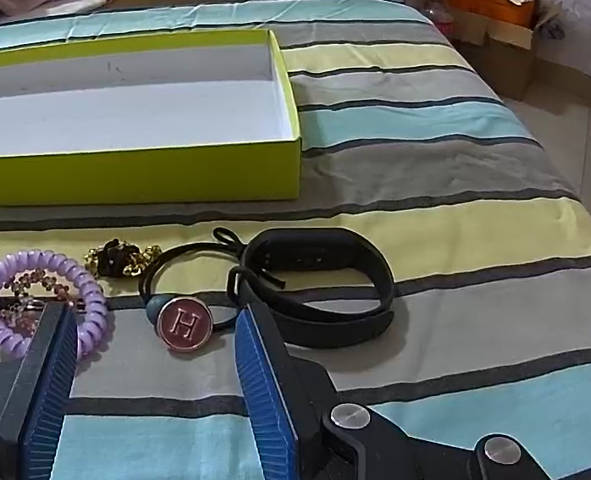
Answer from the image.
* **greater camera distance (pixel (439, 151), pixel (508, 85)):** pixel (508, 85)
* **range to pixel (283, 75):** 0.299 m
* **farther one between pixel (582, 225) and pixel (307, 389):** pixel (582, 225)
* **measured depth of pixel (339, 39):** 0.419 m
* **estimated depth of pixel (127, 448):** 0.159 m
